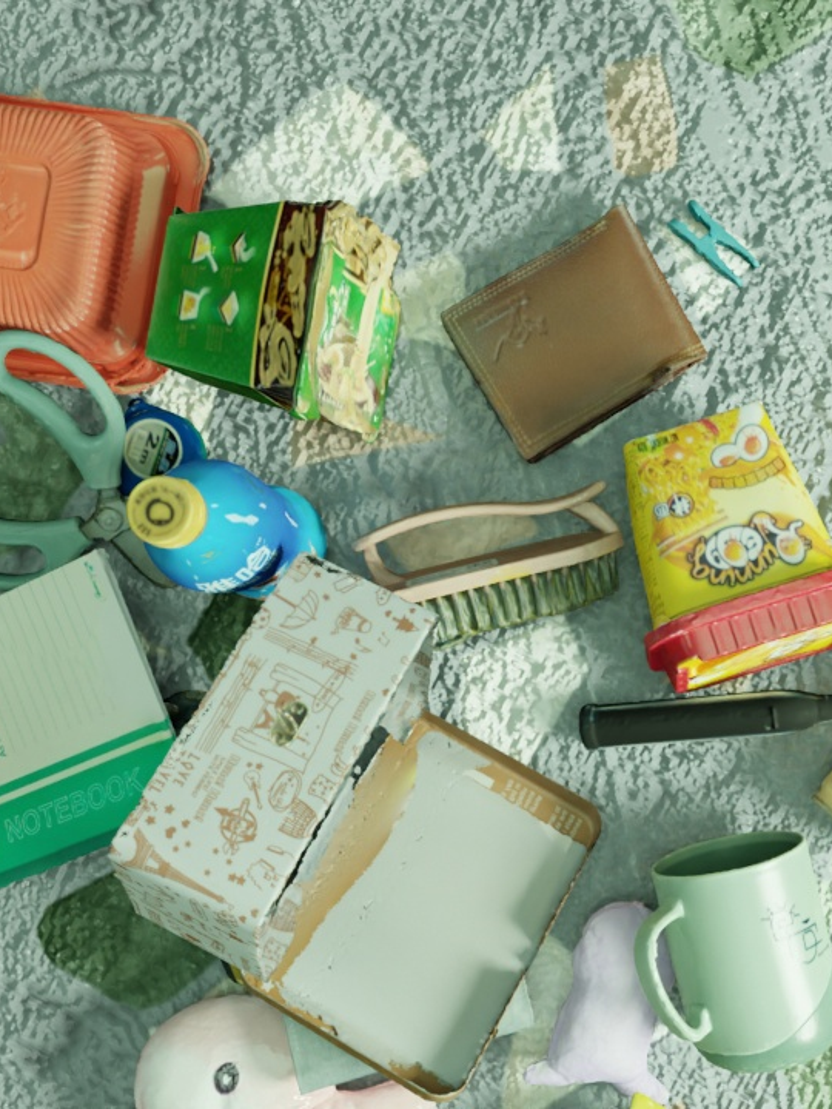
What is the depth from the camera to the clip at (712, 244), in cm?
79.4
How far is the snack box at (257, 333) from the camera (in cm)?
76.8
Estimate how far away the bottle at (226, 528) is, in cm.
70.1
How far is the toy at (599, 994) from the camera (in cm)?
76.7
